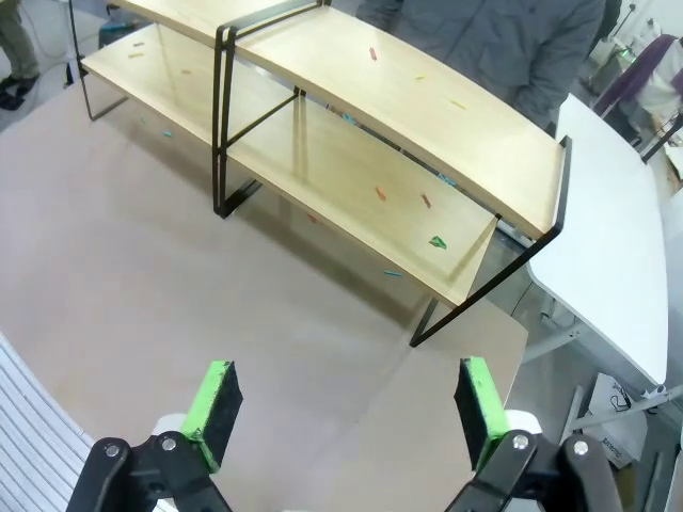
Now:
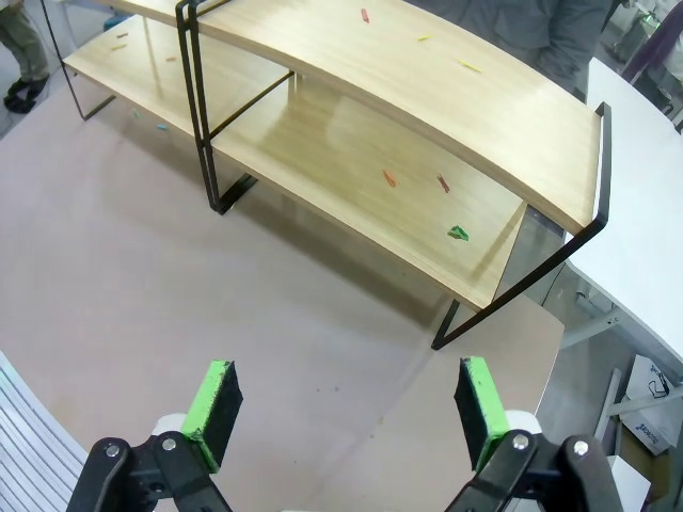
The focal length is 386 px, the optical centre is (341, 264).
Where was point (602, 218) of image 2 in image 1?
[558, 225]
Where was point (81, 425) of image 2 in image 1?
[84, 407]
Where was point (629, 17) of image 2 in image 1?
[606, 51]
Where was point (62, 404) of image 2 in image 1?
[65, 387]
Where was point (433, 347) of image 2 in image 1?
[411, 344]
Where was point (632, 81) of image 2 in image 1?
[603, 115]
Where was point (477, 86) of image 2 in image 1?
[462, 120]
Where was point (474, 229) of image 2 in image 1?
[451, 240]
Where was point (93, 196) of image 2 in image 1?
[100, 193]
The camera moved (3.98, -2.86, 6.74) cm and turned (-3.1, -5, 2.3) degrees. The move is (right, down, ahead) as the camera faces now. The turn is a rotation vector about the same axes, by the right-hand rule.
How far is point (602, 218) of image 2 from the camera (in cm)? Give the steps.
In image 1: (558, 225)
Lens distortion: too large to triangulate
Estimated depth ≈ 24.4 cm
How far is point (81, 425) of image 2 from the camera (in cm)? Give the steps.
In image 1: (84, 407)
Lens distortion: too large to triangulate
Estimated depth ≈ 42.4 cm
